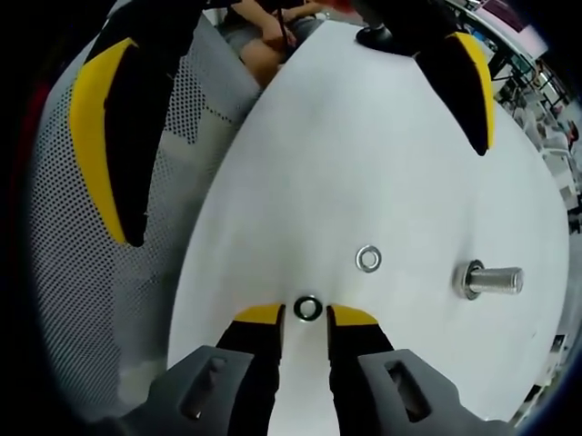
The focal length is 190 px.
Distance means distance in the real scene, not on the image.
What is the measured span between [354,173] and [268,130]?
8.1cm

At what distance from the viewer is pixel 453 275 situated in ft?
0.405

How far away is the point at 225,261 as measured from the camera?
13.0 centimetres

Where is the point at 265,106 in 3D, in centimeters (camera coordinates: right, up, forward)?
(-3.0, 10.9, 15.7)

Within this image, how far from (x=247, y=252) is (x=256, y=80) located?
0.591 ft

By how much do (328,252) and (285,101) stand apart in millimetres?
143

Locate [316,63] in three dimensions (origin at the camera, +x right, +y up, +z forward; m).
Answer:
(0.022, 0.192, 0.173)

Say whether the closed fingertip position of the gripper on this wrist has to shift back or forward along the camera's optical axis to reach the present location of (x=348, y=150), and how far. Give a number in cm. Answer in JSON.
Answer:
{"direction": "forward", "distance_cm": 2.0}

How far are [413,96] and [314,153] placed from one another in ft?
0.516

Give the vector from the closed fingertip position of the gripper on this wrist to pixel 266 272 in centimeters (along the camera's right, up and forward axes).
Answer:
(-2.5, 2.7, 0.3)

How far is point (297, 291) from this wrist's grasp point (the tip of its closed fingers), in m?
0.016

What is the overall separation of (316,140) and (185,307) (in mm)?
172

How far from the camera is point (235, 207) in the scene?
0.453ft

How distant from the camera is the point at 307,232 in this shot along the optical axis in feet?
0.438

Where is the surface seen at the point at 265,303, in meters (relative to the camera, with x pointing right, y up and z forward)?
(-0.022, -0.056, 0.124)

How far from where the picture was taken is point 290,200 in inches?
5.44

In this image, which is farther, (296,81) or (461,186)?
(296,81)

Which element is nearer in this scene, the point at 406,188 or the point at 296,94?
the point at 406,188

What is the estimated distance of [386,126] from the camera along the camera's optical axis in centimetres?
15.1

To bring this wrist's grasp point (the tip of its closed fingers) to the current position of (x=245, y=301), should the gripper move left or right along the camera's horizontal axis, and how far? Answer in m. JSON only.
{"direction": "left", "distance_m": 0.040}

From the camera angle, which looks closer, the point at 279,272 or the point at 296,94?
the point at 279,272

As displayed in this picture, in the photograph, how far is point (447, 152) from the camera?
14.6cm

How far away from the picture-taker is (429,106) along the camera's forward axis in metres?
0.159

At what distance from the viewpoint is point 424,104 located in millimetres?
160

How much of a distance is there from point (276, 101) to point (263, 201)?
0.338ft
